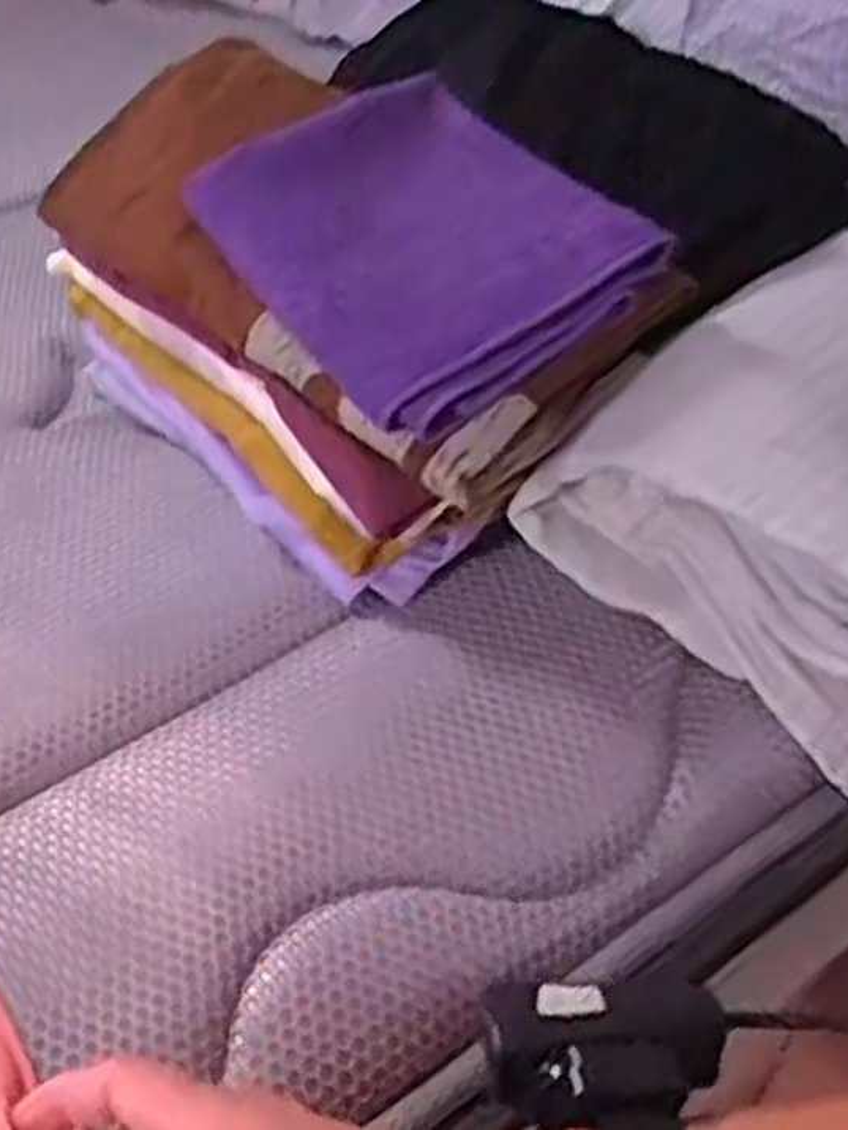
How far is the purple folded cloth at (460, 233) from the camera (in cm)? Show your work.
Edge pixels: (249, 140), (491, 404)
Physical span ~ 15.0 cm
Apparent span = sqrt((491 - 249)**2 + (404 - 140)**2) = 358 px
Focal length ~ 1250 px
Distance from the camera = focal length * physical span / apparent span = 1250 * 15.0 / 358 = 52.4 cm
